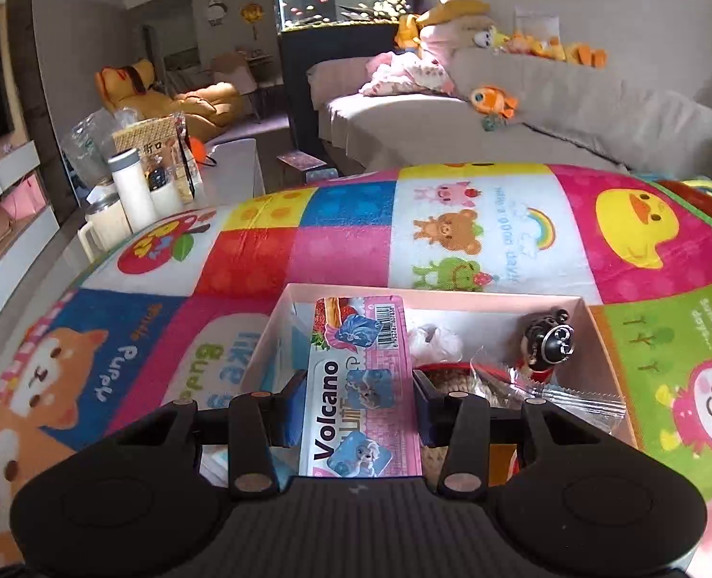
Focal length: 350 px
The spot at pixel <69, 202> has a depth from the camera of 209.6 centimetres.
The spot at pixel <366, 151> has a depth from the camera of 117.4 centimetres.
The spot at pixel <352, 135> has a depth from the camera of 129.9 centimetres.
